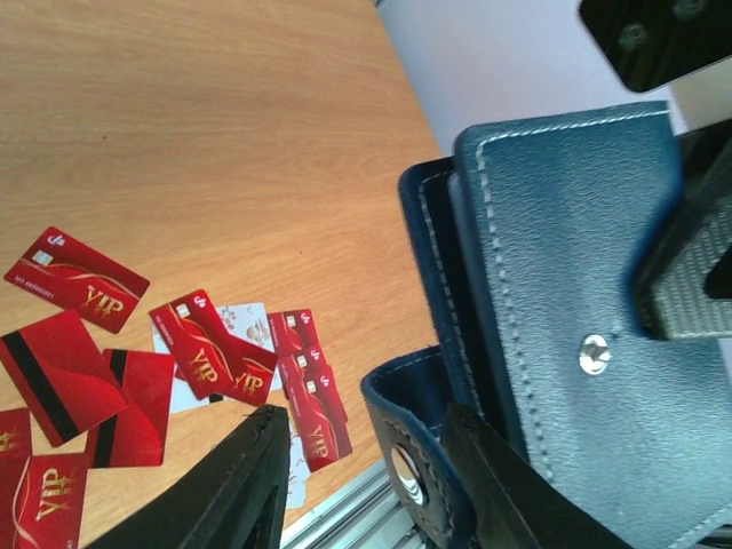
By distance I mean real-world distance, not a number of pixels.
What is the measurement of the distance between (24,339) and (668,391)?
373mm

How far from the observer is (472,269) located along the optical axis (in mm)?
90

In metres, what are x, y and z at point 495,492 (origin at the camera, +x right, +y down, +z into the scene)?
(0.019, 0.032, 0.064)

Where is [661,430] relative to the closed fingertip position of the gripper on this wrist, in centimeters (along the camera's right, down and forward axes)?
(6.9, 0.3, 0.8)

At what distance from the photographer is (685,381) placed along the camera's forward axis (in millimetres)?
108

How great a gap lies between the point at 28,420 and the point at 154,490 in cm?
9.9

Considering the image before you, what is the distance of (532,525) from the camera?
0.175 ft

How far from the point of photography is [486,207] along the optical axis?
86mm

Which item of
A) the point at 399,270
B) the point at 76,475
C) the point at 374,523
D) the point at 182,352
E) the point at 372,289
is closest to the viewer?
the point at 76,475

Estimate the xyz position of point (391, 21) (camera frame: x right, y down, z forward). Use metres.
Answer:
(0.054, -0.462, 0.822)

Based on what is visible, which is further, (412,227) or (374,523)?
(374,523)

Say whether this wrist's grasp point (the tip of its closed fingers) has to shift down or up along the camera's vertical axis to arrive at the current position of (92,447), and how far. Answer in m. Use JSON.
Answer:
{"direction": "down", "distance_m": 0.091}

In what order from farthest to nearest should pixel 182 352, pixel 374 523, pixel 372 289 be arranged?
pixel 372 289, pixel 374 523, pixel 182 352

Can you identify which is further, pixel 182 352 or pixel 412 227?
pixel 182 352

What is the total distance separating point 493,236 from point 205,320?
356mm

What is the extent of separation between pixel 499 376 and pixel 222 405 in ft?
1.115

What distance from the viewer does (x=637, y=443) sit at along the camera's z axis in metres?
0.100

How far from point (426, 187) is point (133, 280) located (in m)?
0.346

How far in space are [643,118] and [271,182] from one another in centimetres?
43.5

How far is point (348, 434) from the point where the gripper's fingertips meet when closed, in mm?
380

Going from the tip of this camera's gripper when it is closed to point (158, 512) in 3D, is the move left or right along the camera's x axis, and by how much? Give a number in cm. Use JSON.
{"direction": "left", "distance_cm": 2.6}

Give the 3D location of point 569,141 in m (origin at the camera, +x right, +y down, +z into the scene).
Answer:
(0.044, -0.028, 0.095)

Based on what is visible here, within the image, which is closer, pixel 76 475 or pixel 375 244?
pixel 76 475

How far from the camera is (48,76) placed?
38.5 centimetres

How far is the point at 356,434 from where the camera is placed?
18.04 inches

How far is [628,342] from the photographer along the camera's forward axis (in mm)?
102

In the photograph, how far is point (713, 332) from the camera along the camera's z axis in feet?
0.347
